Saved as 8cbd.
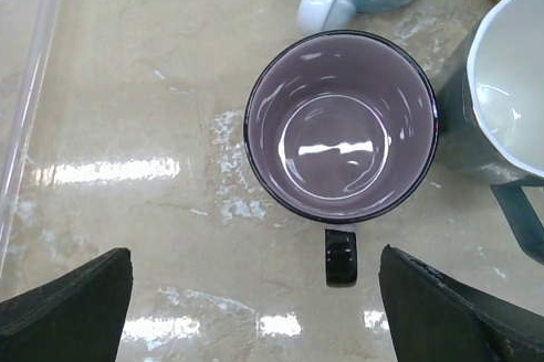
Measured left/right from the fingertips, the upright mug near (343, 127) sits 0.055 m to the right.
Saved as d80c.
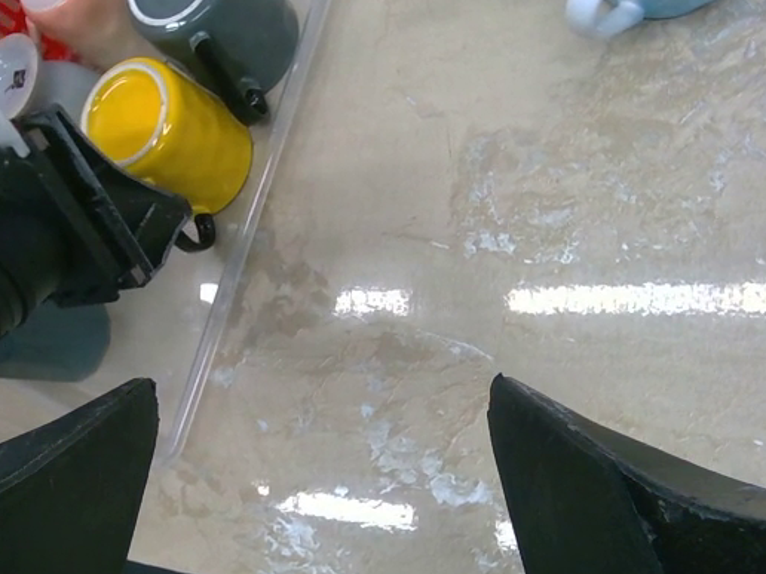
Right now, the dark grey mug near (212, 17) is 0.296 m from the gripper tips.
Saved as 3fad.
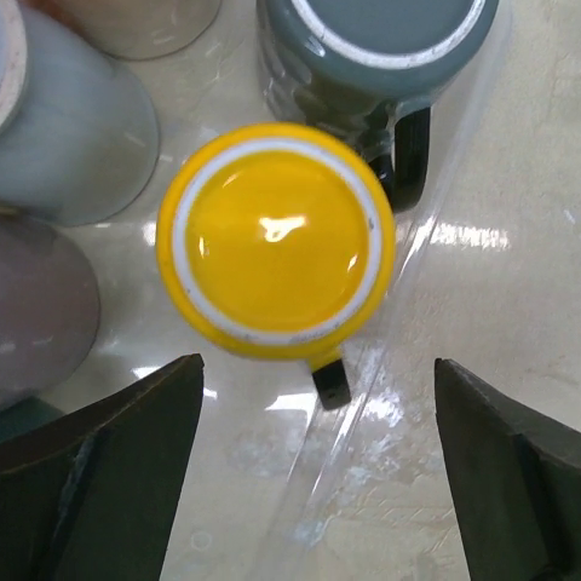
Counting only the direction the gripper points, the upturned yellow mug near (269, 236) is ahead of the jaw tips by 0.038 m.
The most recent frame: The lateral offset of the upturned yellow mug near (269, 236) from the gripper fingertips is 0.016 m to the left.
